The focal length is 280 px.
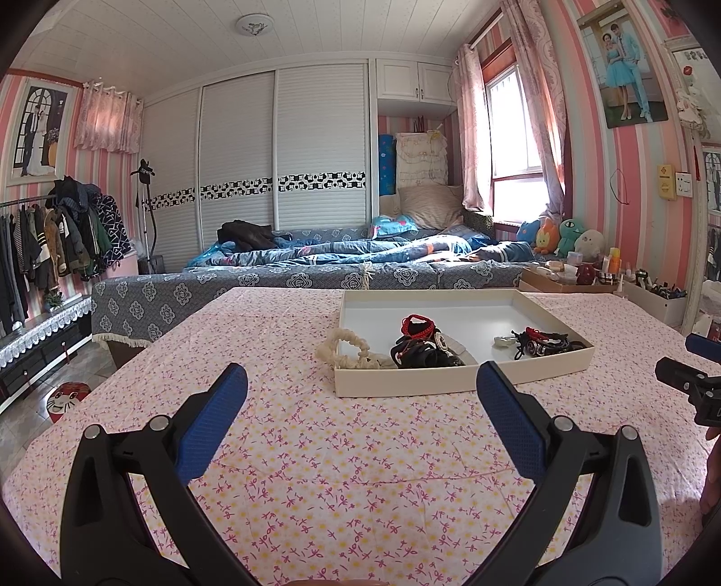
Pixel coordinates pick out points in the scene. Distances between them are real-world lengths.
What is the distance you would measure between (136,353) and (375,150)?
2653mm

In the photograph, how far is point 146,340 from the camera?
0.903m

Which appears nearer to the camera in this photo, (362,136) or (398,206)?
(362,136)

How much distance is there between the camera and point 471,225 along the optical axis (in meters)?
2.352

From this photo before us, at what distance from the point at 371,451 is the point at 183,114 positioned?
12.118ft

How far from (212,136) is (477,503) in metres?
3.444

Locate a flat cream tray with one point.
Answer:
(450, 383)

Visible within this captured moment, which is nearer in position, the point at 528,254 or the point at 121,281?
the point at 121,281

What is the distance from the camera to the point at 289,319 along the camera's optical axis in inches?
17.64

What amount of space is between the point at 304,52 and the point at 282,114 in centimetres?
80.9

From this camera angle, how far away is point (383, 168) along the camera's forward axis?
2.827 metres

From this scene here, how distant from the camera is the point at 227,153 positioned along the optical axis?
2.550 meters

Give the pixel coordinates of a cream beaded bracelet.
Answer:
(347,349)

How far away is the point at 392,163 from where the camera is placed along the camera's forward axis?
2820mm

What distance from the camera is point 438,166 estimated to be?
8.843 ft

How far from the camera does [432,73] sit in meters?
2.269

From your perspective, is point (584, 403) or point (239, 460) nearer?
point (239, 460)

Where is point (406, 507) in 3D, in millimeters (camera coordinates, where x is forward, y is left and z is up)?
(143, -31, -148)

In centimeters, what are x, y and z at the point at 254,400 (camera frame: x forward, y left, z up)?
(25.2, 10.7, -11.5)

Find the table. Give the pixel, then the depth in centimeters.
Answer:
(315,473), 17.3 centimeters
